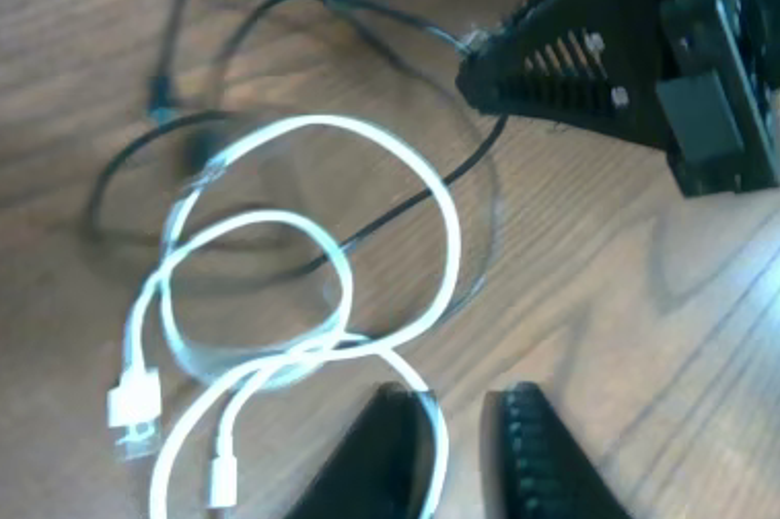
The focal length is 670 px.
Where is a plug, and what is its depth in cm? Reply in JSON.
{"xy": [136, 396], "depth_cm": 25.0}
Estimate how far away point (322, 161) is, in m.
0.321
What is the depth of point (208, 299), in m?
0.275
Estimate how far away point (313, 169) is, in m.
0.318
